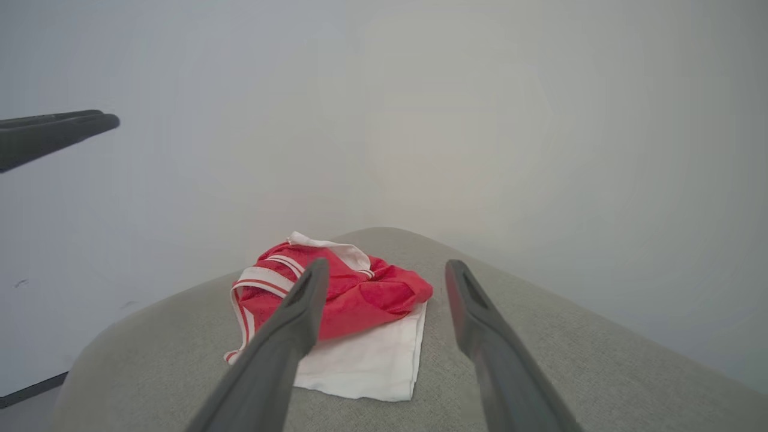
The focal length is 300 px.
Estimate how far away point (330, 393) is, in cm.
24.7
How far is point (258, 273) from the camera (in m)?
0.290
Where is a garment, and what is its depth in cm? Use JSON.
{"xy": [361, 363], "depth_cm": 27.1}
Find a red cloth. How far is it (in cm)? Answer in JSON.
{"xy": [374, 294], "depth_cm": 30.2}
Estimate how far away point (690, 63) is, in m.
0.279
